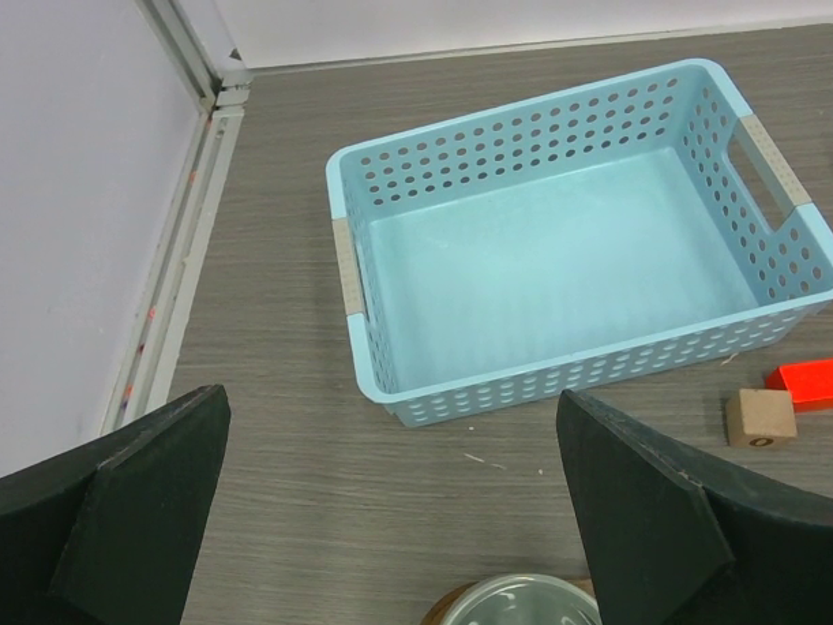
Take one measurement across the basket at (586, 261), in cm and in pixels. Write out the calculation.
Real size ≈ 29.6 cm
Opposite edges: (344, 298), (799, 184)
Apparent size = √((799 − 344)² + (298 − 184)²) = 469 px
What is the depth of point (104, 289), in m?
0.524
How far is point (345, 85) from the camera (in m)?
0.605
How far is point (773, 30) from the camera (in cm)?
53.9
